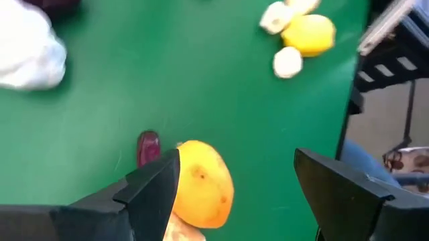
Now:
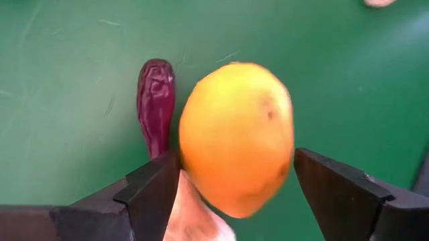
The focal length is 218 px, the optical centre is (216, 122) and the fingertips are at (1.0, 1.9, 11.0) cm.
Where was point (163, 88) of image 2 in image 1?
[152, 149]
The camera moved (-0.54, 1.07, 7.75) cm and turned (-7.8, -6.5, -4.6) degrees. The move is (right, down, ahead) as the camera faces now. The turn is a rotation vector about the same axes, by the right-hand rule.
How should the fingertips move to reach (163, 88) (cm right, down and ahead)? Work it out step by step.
In image 1: (152, 149)
Lens distortion: small
Corrected for the turn = (152, 149) rotated by (7.8, 6.5, 4.6) degrees = (178, 115)
Shift in y = 115 − 88 = 27 px
Pixels from centre = 115 − 122 = -7 px
Depth = (focal length × move down − pixels from centre × move ahead) / shift = (218 × 1.07 − (-7) × 7.75) / 27 = (233.26 − (-54.25)) / 27 = 287.51 / 27 = 10.6 cm
Right of the camera = (x − centre x) × depth / focal length = (163 − 216) × 10.6 / 218 = -2.6 cm
Down from the camera = (y − centre y) × depth / focal length = (88 − 122) × 10.6 / 218 = -1.7 cm
Offset = (right, down, depth) − fingertips = (-2.6, -1.7, 10.6) − (1.0, 1.9, 11.0) = (-3.6, -3.6, -0.4) cm
Would closing now pinch that exact spot? no
